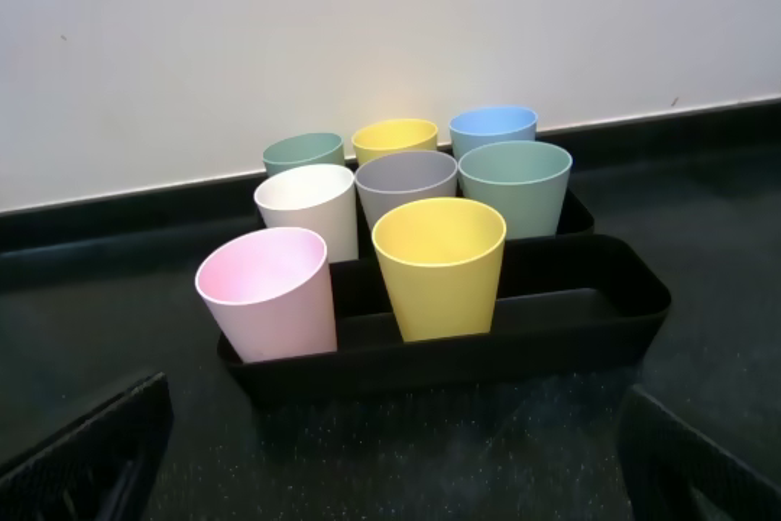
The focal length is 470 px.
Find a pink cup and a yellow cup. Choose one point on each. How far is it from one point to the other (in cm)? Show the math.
Pink cup: pixel (261, 277), depth ~ 31.3 cm
Yellow cup: pixel (438, 236), depth ~ 32.2 cm
Offset in the image plane ~ 12.3 cm
Depth offset = 32.2 - 31.3 = 0.9 cm
Total distance = sqrt(offset in the image plane**2 + depth offset**2) = sqrt(12.3**2 + 0.9**2) = 12.3 cm
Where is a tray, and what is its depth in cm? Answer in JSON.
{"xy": [583, 297], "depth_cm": 34.7}
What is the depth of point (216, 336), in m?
0.382
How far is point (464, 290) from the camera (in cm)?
27.2
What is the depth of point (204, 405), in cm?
32.1
